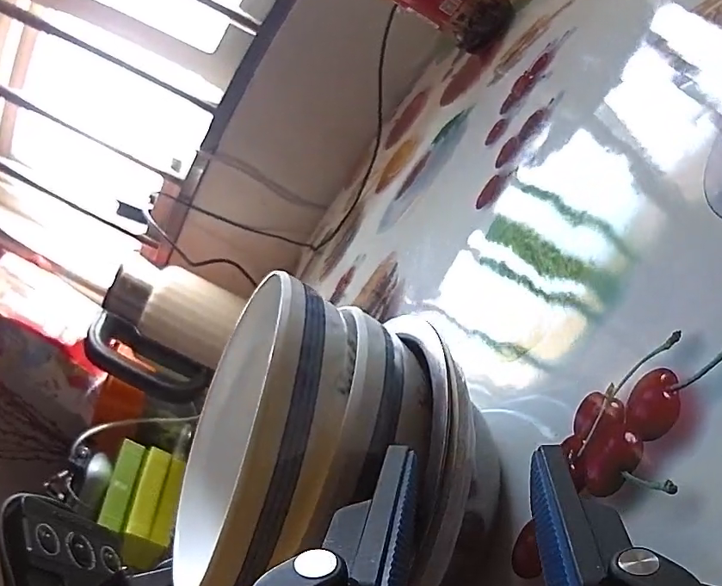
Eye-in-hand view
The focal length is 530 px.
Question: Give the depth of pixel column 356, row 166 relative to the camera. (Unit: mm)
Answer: ~749 millimeters

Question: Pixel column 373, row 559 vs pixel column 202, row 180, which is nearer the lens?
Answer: Pixel column 373, row 559

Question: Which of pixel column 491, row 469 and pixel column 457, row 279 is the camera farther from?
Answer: Pixel column 457, row 279

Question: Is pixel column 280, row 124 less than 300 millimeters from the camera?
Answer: No

